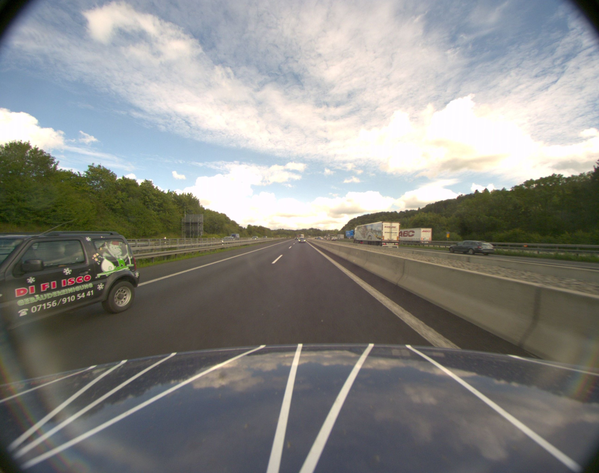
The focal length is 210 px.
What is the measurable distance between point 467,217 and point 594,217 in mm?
27048

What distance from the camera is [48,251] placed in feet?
11.2

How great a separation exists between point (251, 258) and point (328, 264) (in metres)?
7.18

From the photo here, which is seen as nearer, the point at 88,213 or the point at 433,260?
the point at 433,260

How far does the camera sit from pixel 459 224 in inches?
2645

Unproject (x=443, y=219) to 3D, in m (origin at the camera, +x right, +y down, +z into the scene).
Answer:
(40.07, -5.51, 59.07)

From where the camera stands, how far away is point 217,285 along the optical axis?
7510 mm

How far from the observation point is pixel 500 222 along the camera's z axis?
197 feet

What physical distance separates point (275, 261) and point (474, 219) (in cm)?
7125

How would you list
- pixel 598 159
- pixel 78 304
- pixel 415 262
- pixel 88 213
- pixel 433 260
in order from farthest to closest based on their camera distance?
pixel 598 159
pixel 88 213
pixel 433 260
pixel 415 262
pixel 78 304

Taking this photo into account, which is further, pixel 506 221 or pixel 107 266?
pixel 506 221

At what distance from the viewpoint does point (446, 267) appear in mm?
6802

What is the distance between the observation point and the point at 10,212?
23108 millimetres

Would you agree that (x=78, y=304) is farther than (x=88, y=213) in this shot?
No

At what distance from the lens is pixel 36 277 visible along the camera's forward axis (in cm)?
316

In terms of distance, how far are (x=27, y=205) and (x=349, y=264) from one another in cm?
3594

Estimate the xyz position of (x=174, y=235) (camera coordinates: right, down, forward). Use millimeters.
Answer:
(-31526, -886, 52599)

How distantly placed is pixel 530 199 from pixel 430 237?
43.4 metres

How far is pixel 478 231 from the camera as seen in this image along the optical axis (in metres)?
66.7

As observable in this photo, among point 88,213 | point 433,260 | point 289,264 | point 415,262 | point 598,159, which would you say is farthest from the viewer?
point 598,159

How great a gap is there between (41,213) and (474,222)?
93.7 metres

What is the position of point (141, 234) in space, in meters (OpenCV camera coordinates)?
(-30.04, -0.89, 39.78)

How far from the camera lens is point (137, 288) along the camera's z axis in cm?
519
